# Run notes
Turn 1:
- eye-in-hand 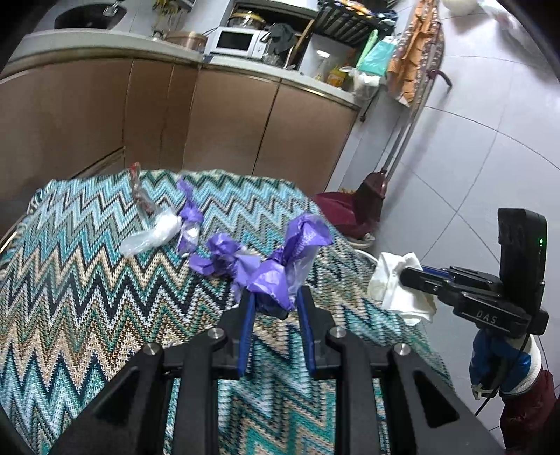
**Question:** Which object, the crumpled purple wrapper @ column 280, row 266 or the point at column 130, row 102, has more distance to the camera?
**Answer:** The point at column 130, row 102.

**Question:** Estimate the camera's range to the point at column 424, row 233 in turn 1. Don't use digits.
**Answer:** Six hundred one millimetres.

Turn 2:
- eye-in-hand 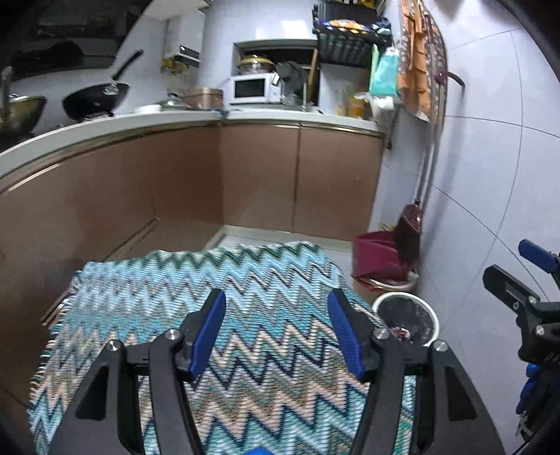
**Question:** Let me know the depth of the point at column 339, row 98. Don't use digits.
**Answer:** One thousand three hundred six millimetres.

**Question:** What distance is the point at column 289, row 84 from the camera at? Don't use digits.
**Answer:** One thousand one hundred fifty-six millimetres.

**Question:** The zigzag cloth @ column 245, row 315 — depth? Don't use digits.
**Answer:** Three hundred twenty-four millimetres.

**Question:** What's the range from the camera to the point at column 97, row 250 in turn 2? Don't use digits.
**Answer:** Four hundred forty-three millimetres.

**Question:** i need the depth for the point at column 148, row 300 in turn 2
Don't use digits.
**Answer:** Three hundred twenty-five millimetres.

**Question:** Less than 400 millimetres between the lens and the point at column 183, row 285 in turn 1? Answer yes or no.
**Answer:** Yes.

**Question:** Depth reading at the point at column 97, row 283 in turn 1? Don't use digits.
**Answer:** One hundred seventy-four millimetres.

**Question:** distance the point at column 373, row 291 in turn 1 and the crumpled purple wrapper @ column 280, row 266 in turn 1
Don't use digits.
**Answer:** One hundred twenty millimetres.

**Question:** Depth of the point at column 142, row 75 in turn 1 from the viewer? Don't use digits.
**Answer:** Four hundred fifty-one millimetres.

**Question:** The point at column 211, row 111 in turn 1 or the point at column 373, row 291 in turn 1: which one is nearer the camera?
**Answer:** The point at column 373, row 291 in turn 1.

